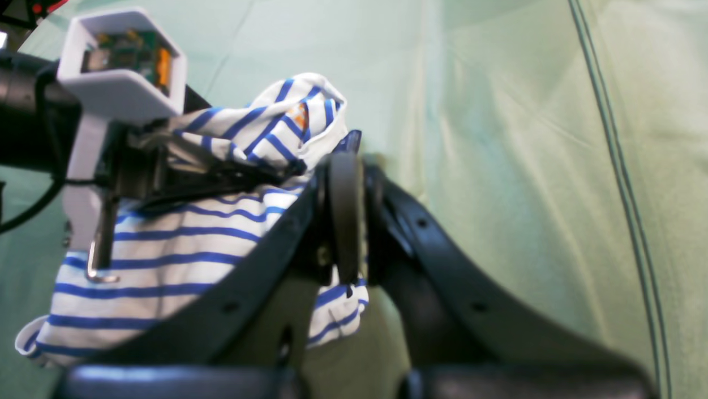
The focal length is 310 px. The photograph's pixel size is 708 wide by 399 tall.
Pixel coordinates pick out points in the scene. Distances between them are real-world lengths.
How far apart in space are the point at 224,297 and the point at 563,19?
0.375 metres

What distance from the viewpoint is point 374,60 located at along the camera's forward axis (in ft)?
1.058

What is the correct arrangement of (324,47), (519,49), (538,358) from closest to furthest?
(538,358)
(519,49)
(324,47)

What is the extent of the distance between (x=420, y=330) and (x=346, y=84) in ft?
0.924

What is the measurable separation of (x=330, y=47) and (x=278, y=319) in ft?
1.134

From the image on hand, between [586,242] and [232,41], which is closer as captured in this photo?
[586,242]

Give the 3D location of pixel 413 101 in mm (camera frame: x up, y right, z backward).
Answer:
(89, 55, -282)

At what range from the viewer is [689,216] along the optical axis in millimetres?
184

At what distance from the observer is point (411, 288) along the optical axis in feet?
0.254

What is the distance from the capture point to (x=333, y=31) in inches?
14.33

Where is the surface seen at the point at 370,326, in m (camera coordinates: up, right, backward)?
(-0.079, 0.010, -0.193)

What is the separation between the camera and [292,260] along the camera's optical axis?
2.89 inches

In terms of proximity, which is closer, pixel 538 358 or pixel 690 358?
pixel 538 358

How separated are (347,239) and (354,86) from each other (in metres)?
0.247

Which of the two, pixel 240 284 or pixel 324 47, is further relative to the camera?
pixel 324 47

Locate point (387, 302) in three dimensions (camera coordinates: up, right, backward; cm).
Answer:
(-6.6, 2.2, -19.8)

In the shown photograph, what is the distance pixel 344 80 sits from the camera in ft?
1.039

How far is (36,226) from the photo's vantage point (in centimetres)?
30.5

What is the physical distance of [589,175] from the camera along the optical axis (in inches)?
8.30

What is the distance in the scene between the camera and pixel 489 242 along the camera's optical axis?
0.672 ft

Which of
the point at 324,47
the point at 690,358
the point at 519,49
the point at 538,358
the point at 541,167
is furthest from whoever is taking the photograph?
the point at 324,47

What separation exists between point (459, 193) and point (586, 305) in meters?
0.100

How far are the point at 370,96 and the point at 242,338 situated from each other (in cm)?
27.6
